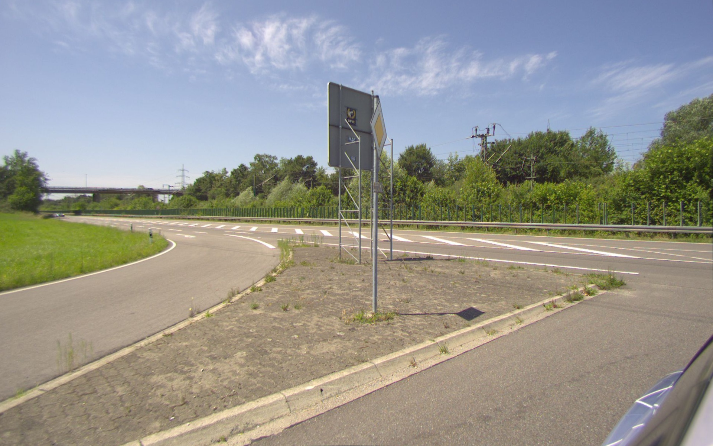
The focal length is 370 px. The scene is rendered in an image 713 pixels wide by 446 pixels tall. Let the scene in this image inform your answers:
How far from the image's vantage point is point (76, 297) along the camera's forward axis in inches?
281

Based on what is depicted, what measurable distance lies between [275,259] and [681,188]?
22.5 metres

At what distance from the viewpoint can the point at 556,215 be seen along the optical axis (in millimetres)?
22912

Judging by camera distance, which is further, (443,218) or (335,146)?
(443,218)

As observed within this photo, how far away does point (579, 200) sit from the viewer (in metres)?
24.9

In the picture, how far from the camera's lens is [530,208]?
2667 centimetres

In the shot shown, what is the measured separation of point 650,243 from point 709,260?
16.6 ft

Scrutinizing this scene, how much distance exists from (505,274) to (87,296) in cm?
909

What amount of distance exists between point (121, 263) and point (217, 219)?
44979 mm

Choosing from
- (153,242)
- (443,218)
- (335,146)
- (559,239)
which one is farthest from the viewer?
(443,218)

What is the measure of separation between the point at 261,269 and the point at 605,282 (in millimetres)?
8354

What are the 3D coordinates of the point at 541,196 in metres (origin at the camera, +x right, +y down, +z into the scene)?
(13.30, -1.51, 25.86)

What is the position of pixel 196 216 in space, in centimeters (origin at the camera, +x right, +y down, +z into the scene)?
(-2544, -39, 6049)

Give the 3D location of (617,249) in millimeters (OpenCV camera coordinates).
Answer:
(10985, 1208, 15225)

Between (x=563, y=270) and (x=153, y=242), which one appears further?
(x=153, y=242)

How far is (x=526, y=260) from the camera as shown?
12509 millimetres

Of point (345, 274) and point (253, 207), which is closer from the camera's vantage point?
point (345, 274)

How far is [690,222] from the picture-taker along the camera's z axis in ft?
65.9

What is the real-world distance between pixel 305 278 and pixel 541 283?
5.07 meters

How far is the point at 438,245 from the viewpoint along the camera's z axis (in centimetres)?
1787

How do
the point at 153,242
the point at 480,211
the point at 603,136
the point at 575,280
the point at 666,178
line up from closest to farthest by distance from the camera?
the point at 575,280, the point at 153,242, the point at 666,178, the point at 480,211, the point at 603,136

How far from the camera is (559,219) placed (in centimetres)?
2497

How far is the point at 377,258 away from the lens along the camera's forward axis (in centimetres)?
1220
